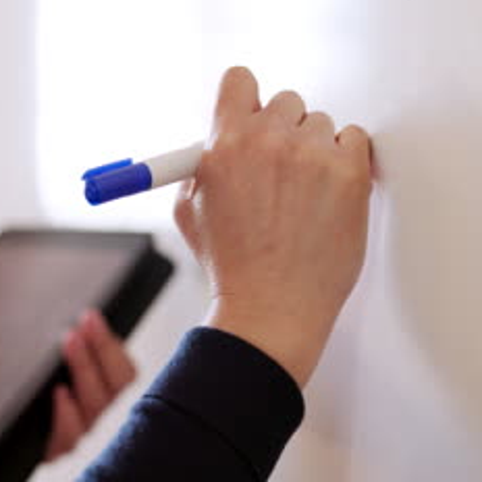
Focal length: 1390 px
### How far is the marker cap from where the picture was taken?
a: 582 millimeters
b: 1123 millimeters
a

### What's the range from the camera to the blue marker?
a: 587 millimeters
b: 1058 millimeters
a

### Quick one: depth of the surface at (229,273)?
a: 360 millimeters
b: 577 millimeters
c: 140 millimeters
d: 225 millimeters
b

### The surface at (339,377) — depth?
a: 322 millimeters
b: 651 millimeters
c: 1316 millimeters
b

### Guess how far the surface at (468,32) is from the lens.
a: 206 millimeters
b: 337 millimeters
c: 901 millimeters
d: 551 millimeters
d

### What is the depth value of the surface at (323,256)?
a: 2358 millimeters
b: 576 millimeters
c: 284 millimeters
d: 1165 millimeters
b

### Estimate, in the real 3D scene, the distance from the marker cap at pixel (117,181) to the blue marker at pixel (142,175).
11 millimeters.

